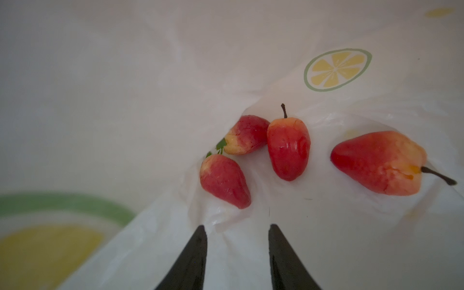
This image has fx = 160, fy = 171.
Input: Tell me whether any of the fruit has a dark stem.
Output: Yes, there is fruit with a dark stem.
Input: What's the approach distance from the fingertips to the strawberry at (223, 180)?
Output: Estimated 8.3 cm.
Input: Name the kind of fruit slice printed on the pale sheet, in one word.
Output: Citrus
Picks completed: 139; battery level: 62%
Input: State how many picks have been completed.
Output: 139 picks have been completed.
Input: In the approach direction, what's the distance between the fingertips and the stalked fruit at (289, 148)?
Output: About 9.6 cm, forward only.
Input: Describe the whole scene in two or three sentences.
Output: Four reddish pieces of fruit, some with yellow patches, lie on a pale sheet printed with citrus slices. Two dark gripper fingers reach in from the bottom edge. The lighting is dim, and part of the sheet in the lower left is blurred.
Input: Which gripper-frame move puts the fingers right at the larger fruit at (379, 163)?
Output: 13.0 cm to the right, 0.4 cm up and 6.0 cm forward in the gripper frame.
Input: Is the gripper pointing at the stalked fruit at (289, 148) tightly enough, meaning within 3 cm? Yes or no?
Output: no
